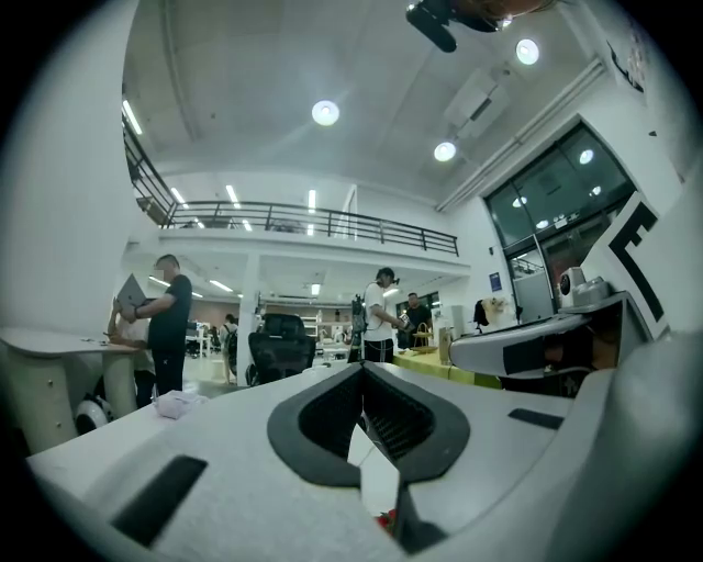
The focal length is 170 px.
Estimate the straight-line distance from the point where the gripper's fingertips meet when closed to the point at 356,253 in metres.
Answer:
3.55

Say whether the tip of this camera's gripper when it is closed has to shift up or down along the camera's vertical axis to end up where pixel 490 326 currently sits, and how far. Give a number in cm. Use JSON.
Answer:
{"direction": "down", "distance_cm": 115.3}

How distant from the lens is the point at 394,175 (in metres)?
5.00

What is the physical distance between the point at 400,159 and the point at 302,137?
306.3 cm

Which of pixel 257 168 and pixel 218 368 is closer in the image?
pixel 218 368

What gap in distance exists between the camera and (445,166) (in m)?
4.62

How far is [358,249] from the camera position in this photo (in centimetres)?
356.0

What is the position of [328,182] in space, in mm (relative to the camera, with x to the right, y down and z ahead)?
(-928, -3299, 5069)

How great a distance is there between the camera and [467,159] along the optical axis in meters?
3.70

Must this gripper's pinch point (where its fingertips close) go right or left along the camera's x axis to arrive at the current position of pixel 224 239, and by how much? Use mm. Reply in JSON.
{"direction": "left", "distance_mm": 2696}

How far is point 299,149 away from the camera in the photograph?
3882 millimetres

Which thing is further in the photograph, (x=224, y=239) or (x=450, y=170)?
(x=450, y=170)

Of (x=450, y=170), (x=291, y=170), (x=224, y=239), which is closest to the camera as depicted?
(x=224, y=239)

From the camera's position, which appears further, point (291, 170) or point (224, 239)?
point (291, 170)

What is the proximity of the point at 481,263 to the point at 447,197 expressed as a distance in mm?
2815

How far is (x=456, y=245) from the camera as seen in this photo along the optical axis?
499.5cm

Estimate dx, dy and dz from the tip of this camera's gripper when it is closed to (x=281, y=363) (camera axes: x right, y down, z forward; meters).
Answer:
(-0.563, 0.566, 0.986)

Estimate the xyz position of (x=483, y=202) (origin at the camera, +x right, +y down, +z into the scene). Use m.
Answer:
(3.963, -2.443, 4.149)

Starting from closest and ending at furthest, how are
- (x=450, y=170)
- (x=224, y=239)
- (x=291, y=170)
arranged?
1. (x=224, y=239)
2. (x=291, y=170)
3. (x=450, y=170)

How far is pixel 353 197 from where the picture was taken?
15.631 feet

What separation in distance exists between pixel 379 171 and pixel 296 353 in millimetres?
5645

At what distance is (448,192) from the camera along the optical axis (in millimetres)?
5187

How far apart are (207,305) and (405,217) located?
26.767 feet

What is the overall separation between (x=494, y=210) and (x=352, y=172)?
4.54 meters

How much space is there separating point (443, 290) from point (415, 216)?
2.77 m

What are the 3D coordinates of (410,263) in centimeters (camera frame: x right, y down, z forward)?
(131.4, -40.8, 394.4)

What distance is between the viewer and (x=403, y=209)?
4848mm
